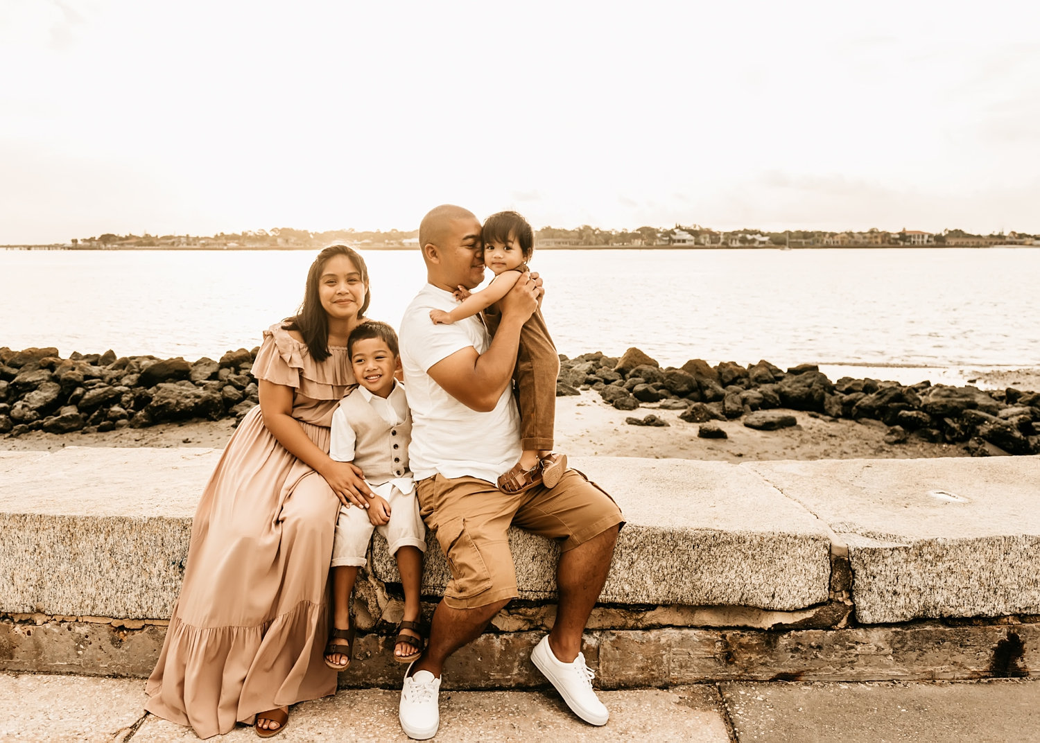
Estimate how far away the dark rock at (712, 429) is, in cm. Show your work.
Opposite edges: (697, 432), (726, 433)
Physical size ≈ 33.4 cm
Size in pixels = √((726 - 697)² + (433 - 432)²) = 29 px
Focal length ≈ 730 px
Distance = focal length × physical size / size in pixels = 730 × 33.4 / 29 = 840.8 cm
